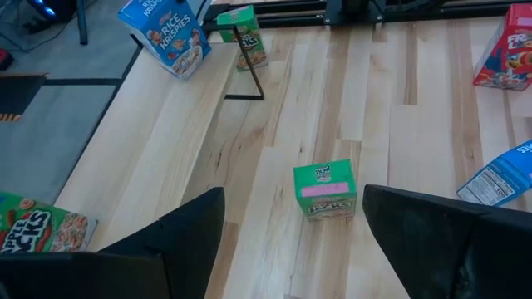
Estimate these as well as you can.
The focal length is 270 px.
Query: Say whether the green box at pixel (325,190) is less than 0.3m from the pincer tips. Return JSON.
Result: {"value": true}
